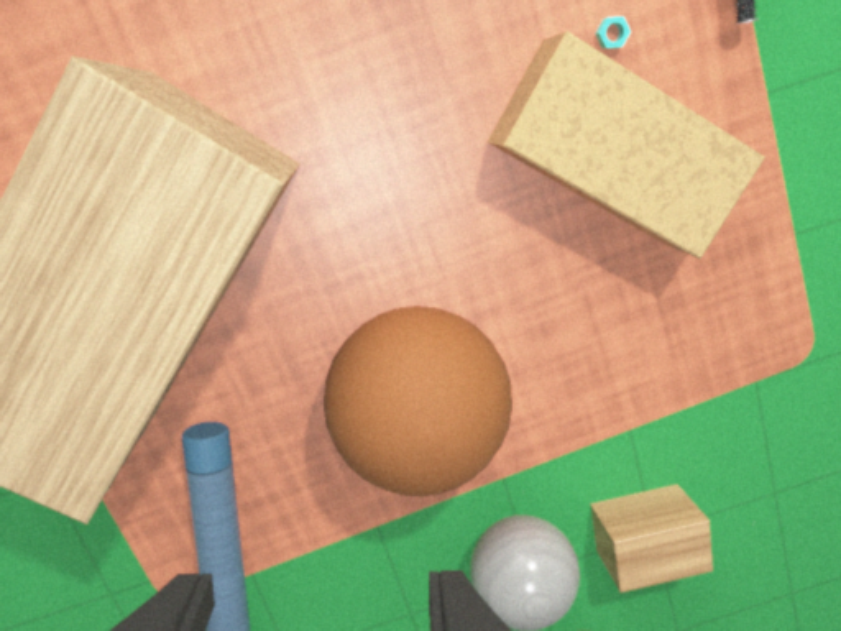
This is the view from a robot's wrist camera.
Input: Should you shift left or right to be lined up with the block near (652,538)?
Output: right
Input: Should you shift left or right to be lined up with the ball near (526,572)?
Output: right
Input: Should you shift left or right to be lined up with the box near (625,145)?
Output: right
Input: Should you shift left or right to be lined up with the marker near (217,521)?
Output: left
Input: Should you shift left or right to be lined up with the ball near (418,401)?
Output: right
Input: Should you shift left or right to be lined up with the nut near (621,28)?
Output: right
